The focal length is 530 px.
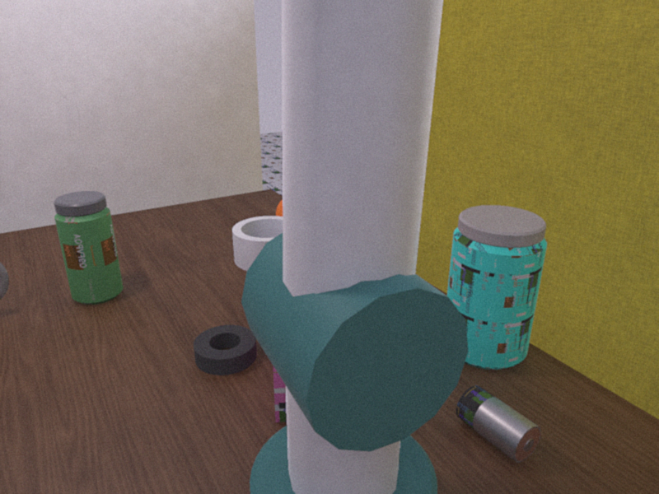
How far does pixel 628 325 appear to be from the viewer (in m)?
0.70

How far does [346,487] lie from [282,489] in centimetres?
5.3

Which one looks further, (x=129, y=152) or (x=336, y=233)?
(x=129, y=152)

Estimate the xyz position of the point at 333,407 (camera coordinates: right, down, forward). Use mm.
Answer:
(2, 81, 265)

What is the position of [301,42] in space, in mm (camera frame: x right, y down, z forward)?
(-13, -91, 234)

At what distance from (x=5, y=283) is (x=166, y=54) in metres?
0.54

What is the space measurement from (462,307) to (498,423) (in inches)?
4.96

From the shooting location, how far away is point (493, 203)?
2.807 ft

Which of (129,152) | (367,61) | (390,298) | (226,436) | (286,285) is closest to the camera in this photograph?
(367,61)

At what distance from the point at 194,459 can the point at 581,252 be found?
58.1 centimetres

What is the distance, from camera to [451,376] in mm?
297

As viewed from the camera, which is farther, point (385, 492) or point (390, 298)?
point (385, 492)

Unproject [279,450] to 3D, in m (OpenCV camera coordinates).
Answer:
(-0.036, 0.148, 0.383)

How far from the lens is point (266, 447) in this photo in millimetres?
386

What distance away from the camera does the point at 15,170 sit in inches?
35.48

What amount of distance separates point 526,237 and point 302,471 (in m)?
0.28

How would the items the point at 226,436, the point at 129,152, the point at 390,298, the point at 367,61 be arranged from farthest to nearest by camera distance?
the point at 129,152
the point at 226,436
the point at 390,298
the point at 367,61

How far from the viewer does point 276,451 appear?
0.38 m

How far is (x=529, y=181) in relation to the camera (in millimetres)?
787

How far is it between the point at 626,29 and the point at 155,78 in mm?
757

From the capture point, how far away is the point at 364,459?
1.034 ft

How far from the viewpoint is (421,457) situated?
0.38 m

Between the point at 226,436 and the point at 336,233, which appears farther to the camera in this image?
the point at 226,436
